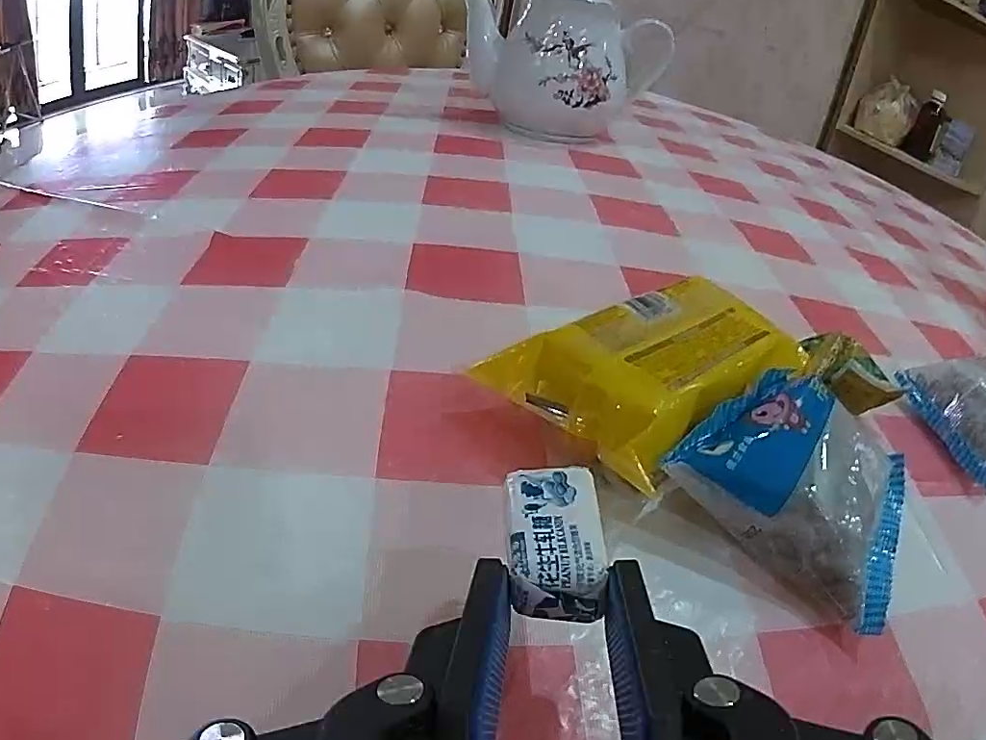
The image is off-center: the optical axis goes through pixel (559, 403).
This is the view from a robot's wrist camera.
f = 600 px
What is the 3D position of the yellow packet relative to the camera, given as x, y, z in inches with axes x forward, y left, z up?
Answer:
(7.3, -1.1, 0.8)
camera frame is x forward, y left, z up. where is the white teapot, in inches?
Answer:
(16.7, -0.3, 11.9)
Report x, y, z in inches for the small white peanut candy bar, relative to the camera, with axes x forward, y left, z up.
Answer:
(4.7, 0.0, -0.9)
